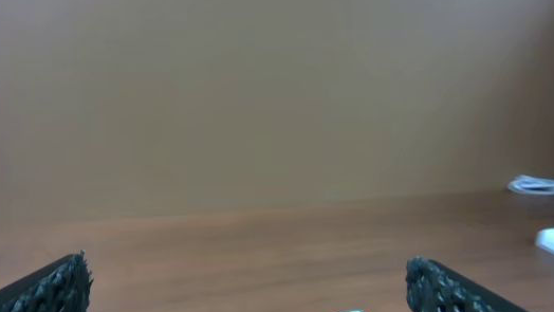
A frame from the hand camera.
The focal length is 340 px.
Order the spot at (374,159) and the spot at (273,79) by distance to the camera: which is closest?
the spot at (273,79)

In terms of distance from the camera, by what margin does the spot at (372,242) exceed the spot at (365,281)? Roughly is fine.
~4 in

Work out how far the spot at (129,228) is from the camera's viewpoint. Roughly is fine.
~23 in

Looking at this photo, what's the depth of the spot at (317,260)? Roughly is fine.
~21 in

